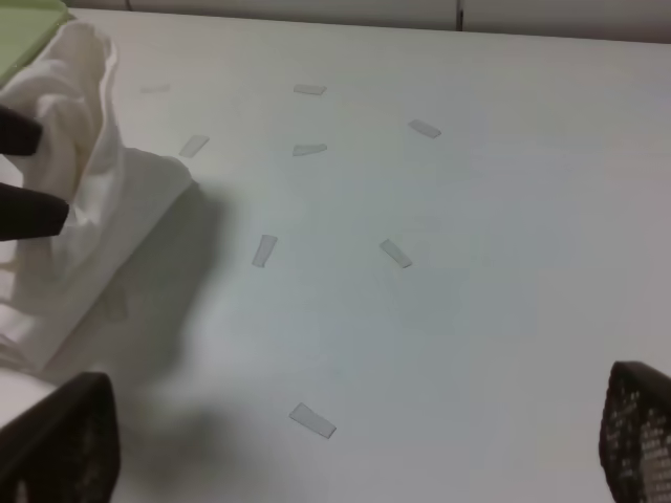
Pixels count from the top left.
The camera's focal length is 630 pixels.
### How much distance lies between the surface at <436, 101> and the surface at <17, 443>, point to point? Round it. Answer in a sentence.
Going straight from the surface at <436, 101> to the surface at <17, 443> covers 0.55m.

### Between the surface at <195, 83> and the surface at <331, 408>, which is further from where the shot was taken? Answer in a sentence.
When the surface at <331, 408> and the surface at <195, 83> are compared by camera distance, the farther is the surface at <195, 83>.

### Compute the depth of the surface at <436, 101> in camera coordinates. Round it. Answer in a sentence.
The depth of the surface at <436, 101> is 0.59m.

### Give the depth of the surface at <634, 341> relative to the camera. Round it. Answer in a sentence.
The range from the camera to the surface at <634, 341> is 0.40m.

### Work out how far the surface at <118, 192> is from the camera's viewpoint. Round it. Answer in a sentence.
Looking through the camera, the surface at <118, 192> is about 0.40m away.

